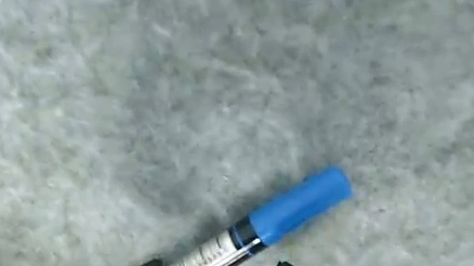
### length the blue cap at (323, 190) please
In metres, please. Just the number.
0.026

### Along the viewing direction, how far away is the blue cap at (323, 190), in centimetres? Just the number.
12.2

